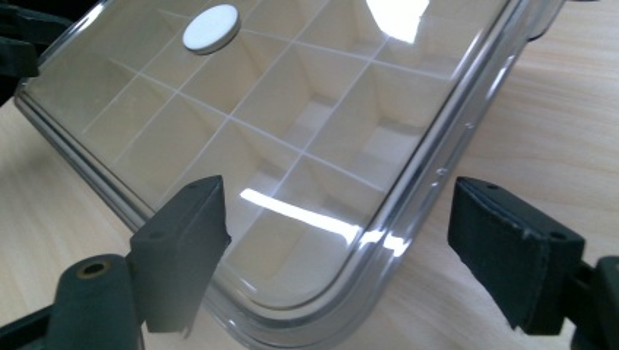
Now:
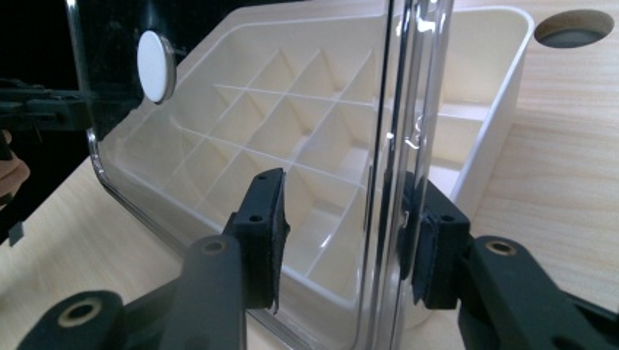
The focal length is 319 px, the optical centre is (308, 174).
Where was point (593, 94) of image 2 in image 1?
[600, 62]
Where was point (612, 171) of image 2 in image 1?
[603, 160]
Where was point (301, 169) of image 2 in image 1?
[240, 127]
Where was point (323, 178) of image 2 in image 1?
[264, 140]
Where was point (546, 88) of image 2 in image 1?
[546, 50]
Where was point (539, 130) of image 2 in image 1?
[529, 102]
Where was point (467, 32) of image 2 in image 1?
out of view
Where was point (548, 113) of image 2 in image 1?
[543, 81]
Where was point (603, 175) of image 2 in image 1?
[592, 164]
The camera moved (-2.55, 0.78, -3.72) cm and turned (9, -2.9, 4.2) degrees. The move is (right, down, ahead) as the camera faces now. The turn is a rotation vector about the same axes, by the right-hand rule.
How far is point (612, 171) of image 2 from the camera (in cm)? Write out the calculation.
Match in image 1: (603, 160)
Lens distortion: small
Without the rotation = (603, 160) rotated by (-9, 2.9, -4.2) degrees = (634, 187)
Shift in x = 634 − 612 = 22 px
Pixels from centre = 634 − 308 = 326 px
Depth = (focal length × move right − pixels from centre × move ahead) / shift = (319 × (-2.55) − 326 × (-3.72)) / 22 = (-813.45 − (-1212.72)) / 22 = 399.27 / 22 = 18.1 cm
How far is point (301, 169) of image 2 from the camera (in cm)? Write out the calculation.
Match in image 1: (240, 127)
Lens distortion: small
Without the rotation = (240, 127) rotated by (-9, 2.9, -4.2) degrees = (256, 182)
Shift in x = 256 − 301 = -45 px
Pixels from centre = 256 − 308 = -52 px
Depth = (focal length × move right − pixels from centre × move ahead) / shift = (319 × (-2.55) − (-52) × (-3.72)) / (-45) = (-813.45 − 193.44) / (-45) = -1006.89 / (-45) = 22.4 cm
